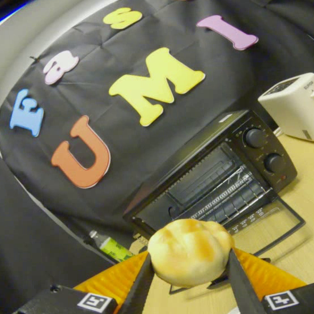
Prompt: Need depth of the white pop-up toaster near (305, 107) from the camera. I need it in metres. A rough figure will do. Return JSON.
Response: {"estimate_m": 0.28}

Prompt: what is distance of the spot at pixel (43, 224) to the camera
I need it in metres. A rough figure will do. Return JSON.
Response: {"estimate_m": 0.78}

Prompt: Relative to the spot at pixel (155, 296), how far back does the black toaster oven near (219, 167) sit, in metres? A rough figure will do. Return JSON.
Response: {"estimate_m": 0.22}

Prompt: Distance of the spot at pixel (288, 239) relative to the spot at pixel (132, 277), in metres? A rough figure will do. Return JSON.
Response: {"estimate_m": 0.25}

Prompt: what's the gap in depth from the green-labelled bottle near (109, 246) to the spot at pixel (43, 105)
I need it in metres. A rough figure will do. Return JSON.
Response: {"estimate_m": 0.39}

Prompt: Please give distance of the black toaster oven near (219, 167) from the green-labelled bottle near (109, 246). I need it in metres. A rough figure will do. Return JSON.
Response: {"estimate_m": 0.45}

